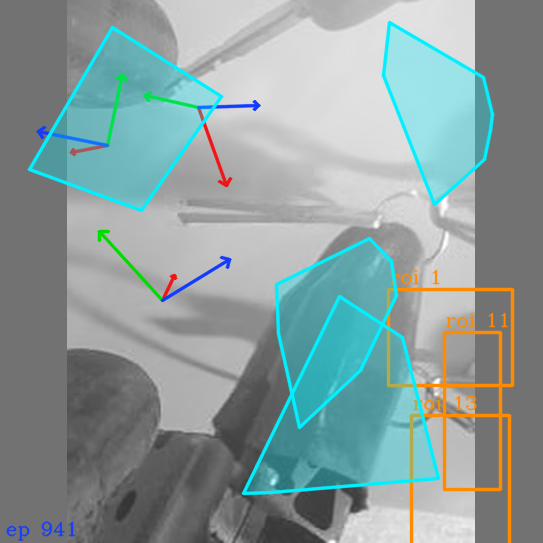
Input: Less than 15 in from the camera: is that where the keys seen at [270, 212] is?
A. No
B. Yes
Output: B
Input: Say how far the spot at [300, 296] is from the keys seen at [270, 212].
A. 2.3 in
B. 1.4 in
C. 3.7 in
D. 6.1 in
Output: B
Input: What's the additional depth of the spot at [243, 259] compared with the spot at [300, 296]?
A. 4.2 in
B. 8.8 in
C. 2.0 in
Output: C
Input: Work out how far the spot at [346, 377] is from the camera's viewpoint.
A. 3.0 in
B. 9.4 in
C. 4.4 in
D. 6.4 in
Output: D
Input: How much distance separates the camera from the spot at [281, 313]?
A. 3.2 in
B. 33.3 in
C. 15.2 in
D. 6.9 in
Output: D
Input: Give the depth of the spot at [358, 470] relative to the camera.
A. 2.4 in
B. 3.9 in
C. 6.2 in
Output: C
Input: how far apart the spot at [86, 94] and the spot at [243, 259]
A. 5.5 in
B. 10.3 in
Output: A
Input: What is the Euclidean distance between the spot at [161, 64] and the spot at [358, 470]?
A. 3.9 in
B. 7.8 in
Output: A
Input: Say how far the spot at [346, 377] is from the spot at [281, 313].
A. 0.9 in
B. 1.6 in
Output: A
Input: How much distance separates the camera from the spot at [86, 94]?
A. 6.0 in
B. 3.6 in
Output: B
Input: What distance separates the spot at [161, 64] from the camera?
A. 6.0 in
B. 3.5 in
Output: B
